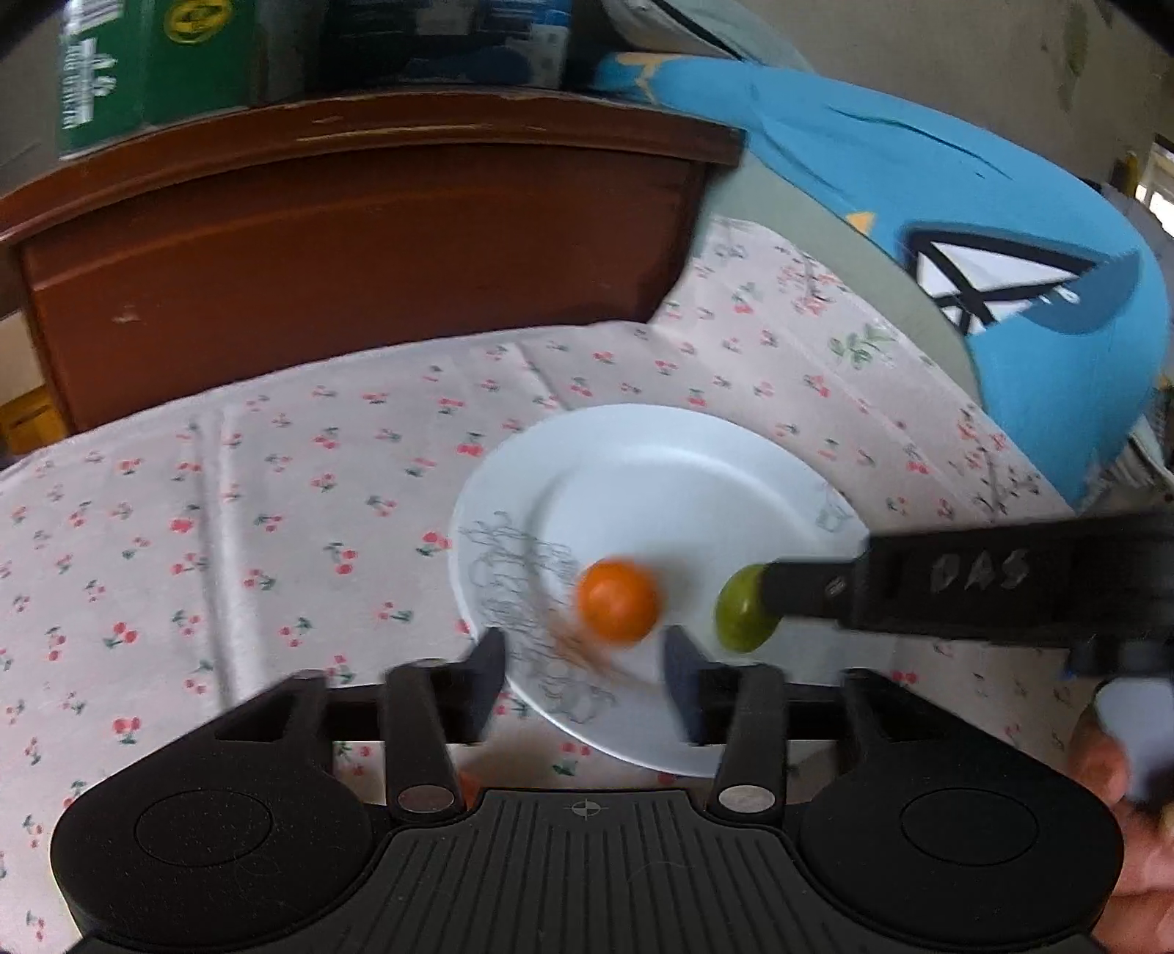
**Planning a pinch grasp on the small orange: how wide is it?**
1.2 inches

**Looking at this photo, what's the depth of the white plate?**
10.8 inches

